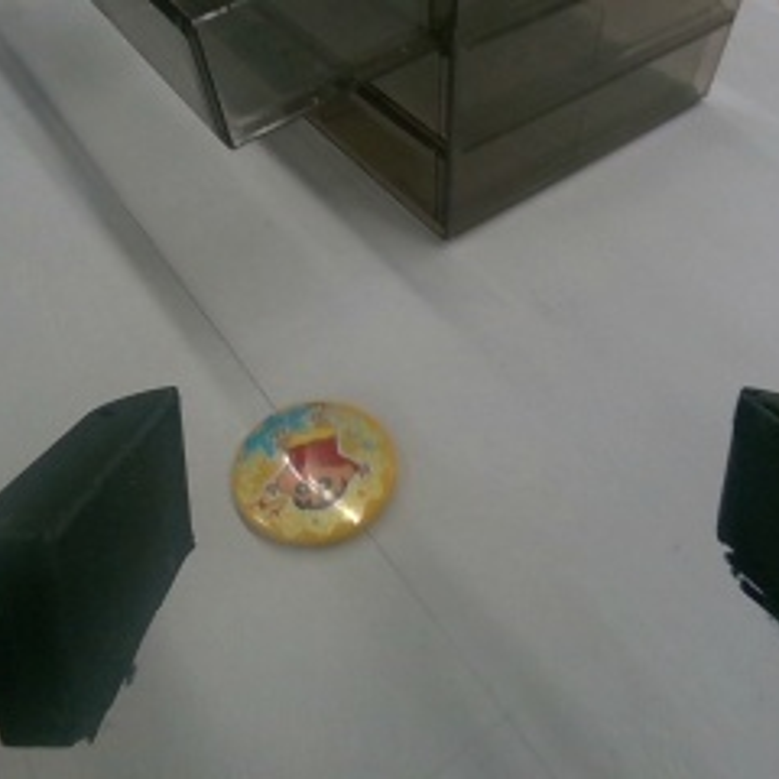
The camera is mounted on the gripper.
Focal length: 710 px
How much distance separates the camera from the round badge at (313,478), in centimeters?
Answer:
Roughly 18.6 cm.
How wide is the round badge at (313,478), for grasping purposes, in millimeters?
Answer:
Roughly 43 mm.
